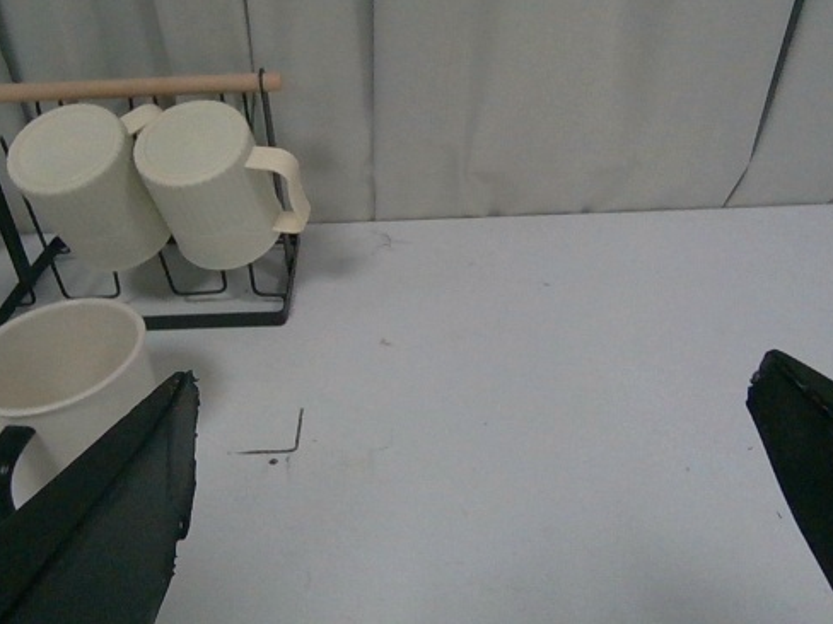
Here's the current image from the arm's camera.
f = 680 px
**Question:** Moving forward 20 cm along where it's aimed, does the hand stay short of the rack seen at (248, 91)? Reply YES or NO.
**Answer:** YES

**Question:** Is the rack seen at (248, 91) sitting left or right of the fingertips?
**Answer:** left

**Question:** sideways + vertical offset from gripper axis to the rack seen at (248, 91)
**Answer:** 11.1 cm left, then 9.1 cm down

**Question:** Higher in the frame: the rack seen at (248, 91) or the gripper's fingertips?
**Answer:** the rack seen at (248, 91)

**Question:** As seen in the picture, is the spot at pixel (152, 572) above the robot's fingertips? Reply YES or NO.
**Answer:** NO

